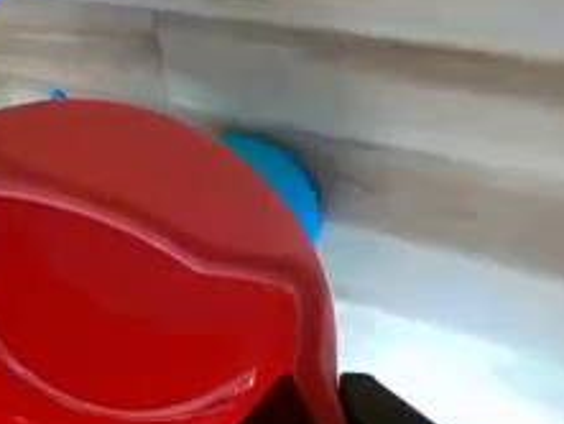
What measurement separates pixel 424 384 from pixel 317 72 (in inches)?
6.28

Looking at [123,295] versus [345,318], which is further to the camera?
[345,318]

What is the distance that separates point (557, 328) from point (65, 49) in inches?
9.92

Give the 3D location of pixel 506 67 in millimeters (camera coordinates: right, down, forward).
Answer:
(75, -48, 283)

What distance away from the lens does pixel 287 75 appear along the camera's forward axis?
0.332 metres

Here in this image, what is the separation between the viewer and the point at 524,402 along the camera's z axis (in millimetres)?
363

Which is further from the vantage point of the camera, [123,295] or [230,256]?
[123,295]

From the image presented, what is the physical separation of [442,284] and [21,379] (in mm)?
244

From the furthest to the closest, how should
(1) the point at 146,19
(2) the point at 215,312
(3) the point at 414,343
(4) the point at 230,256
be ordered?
(3) the point at 414,343
(1) the point at 146,19
(2) the point at 215,312
(4) the point at 230,256

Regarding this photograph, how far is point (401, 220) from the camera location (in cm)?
34.2

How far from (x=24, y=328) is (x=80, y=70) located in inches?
10.97

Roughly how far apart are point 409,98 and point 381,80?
0.041 ft

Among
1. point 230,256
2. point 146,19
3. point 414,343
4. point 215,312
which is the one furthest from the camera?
point 414,343

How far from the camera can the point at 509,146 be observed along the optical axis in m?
0.299

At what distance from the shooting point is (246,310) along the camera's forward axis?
12.9 cm

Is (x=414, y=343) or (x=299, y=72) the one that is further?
(x=414, y=343)

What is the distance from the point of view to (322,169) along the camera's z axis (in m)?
0.350

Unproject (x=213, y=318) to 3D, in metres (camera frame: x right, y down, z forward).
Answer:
(-0.011, 0.017, 0.131)

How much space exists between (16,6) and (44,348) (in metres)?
0.296

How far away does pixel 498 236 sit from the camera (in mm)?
322

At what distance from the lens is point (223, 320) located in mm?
131

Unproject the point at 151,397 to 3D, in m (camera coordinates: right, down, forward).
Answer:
(-0.021, 0.030, 0.133)

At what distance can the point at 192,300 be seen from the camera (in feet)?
0.429
